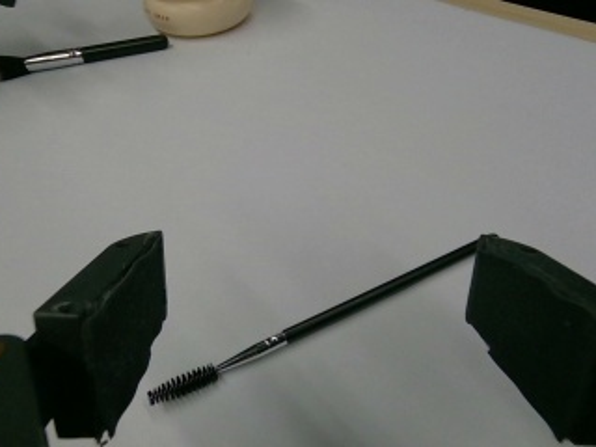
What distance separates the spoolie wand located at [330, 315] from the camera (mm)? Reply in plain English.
The distance between the lens and the spoolie wand located at [330, 315] is 170 mm.

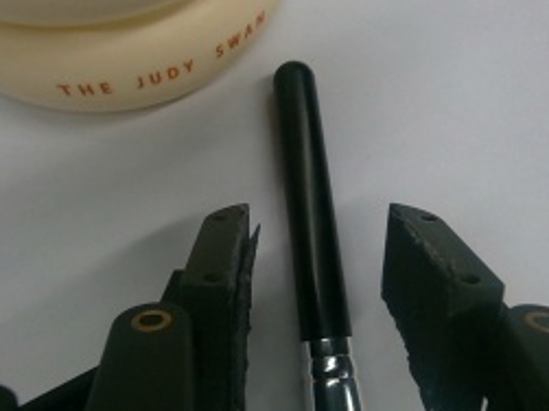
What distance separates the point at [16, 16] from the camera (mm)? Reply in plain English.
The distance between the lens and the point at [16, 16] is 89 mm.

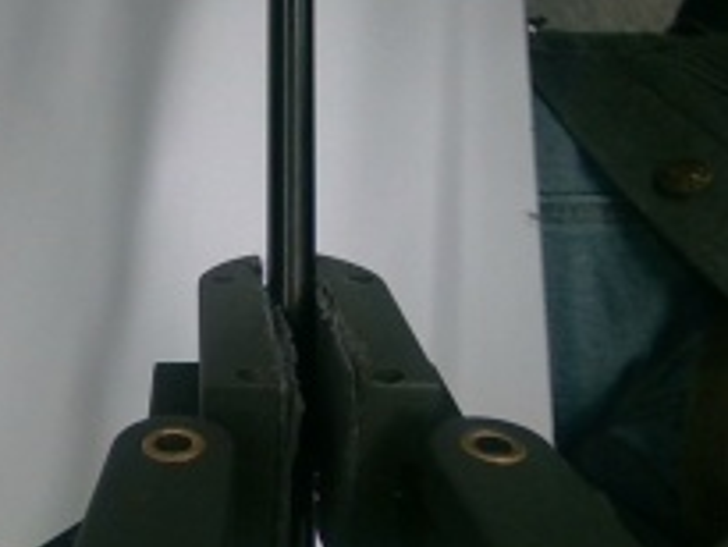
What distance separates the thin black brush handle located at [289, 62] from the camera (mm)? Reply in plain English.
The distance between the lens and the thin black brush handle located at [289, 62] is 101 mm.

